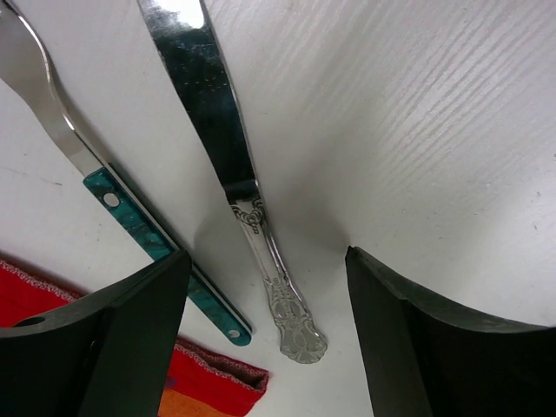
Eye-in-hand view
How far is the spot at pixel (x=527, y=106) to the silver knife @ (x=258, y=252)?
A) 208 mm
B) 117 mm
=> B
Say the depth of the silver knife @ (x=258, y=252).
A) 156 mm
B) 247 mm
=> A
Work out how far the teal-handled fork @ (x=142, y=230) is from the spot at pixel (x=16, y=133).
A) 91 mm
B) 62 mm
=> B
Along the viewing direction, how far away is the teal-handled fork @ (x=142, y=230)?
A) 87 mm
B) 147 mm
=> B
Does the spot at pixel (x=288, y=103) lie beyond 90 mm of the camera?
A) No
B) Yes
=> B
